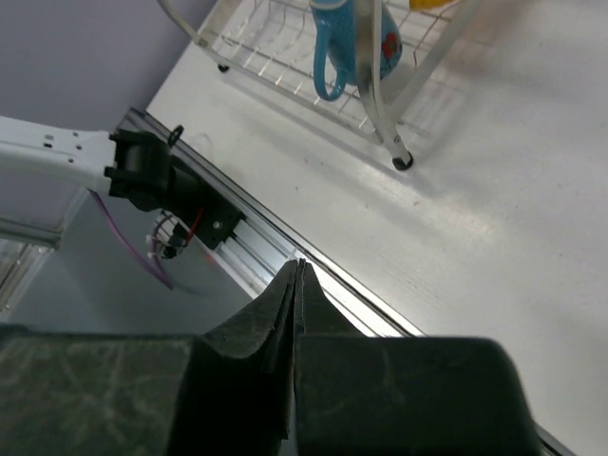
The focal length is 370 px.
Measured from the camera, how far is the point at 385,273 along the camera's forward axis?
0.417m

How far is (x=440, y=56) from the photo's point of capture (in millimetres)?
395

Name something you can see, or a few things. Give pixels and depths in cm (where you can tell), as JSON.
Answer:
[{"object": "mug", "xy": [347, 43], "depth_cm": 37.9}, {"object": "aluminium rail", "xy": [286, 257]}]

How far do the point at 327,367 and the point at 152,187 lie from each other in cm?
48.1

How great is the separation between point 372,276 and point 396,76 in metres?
0.259

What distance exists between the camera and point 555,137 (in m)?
0.373

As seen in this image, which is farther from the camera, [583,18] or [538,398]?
[583,18]

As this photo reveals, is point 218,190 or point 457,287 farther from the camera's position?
point 218,190

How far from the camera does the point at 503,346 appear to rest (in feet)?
1.136

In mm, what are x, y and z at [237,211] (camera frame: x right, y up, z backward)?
(-105, 21, -530)

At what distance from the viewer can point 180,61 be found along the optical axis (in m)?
0.711

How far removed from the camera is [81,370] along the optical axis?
0.105 ft

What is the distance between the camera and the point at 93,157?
1.422ft

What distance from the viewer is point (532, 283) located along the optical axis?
349mm

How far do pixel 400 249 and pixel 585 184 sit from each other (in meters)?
0.186

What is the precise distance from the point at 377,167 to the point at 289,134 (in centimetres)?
15.0

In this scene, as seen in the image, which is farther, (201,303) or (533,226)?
(201,303)

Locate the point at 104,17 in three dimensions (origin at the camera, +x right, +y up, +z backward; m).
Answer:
(-0.351, 0.354, -0.626)
